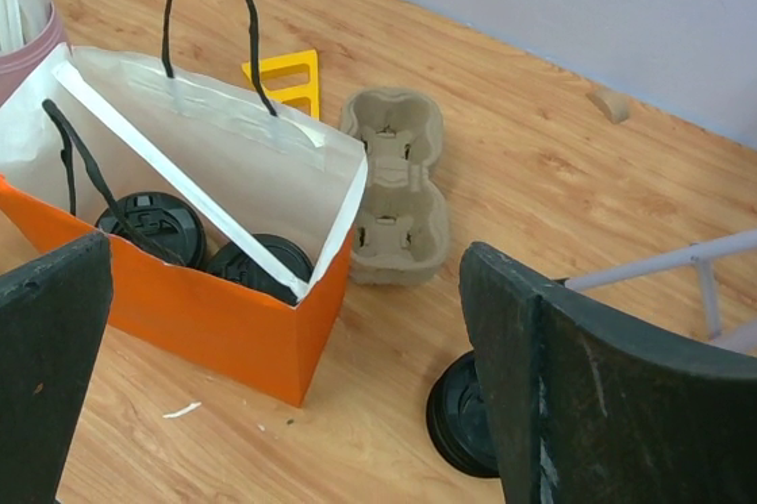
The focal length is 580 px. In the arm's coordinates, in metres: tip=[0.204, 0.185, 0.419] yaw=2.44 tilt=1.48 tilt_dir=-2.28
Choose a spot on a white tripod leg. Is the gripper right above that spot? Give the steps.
White tripod leg: at (714, 245)
Going straight down, the gripper lands at: (295, 472)
Offset right in the image: about 0.309 m
Offset up in the image: about 0.129 m
Image right, in the arm's axes = (cos(yaw), sin(yaw)) = (cos(2.44), sin(2.44)) = (-0.764, 0.645)
Image up, in the arm's axes = (-sin(yaw), cos(yaw)) = (-0.645, -0.764)
Move = offset right * image right + offset up * image up = 0.309 * (-0.764, 0.645) + 0.129 * (-0.645, -0.764) = (-0.319, 0.101) m
Target = tip + move = (0.204, 0.185) + (-0.319, 0.101) = (-0.115, 0.286) m
Length of the move = sqrt((-0.319)^2 + 0.101^2) = 0.335 m
Lined up (within 0.02 m)? 0.335 >= 0.02, so no
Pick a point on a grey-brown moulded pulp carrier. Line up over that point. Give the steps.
Grey-brown moulded pulp carrier: at (396, 187)
Going straight down, the gripper lands at: (295, 472)
Offset right in the image: about 0.095 m
Offset up in the image: about 0.239 m
Image right, in the arm's axes = (cos(yaw), sin(yaw)) = (cos(2.44), sin(2.44)) = (-0.764, 0.645)
Image up, in the arm's axes = (-sin(yaw), cos(yaw)) = (-0.645, -0.764)
Move = offset right * image right + offset up * image up = 0.095 * (-0.764, 0.645) + 0.239 * (-0.645, -0.764) = (-0.227, -0.121) m
Target = tip + move = (0.204, 0.185) + (-0.227, -0.121) = (-0.023, 0.064) m
Length of the move = sqrt((-0.227)^2 + (-0.121)^2) = 0.257 m
Lined up already (within 0.02 m)? 0.257 >= 0.02, so no
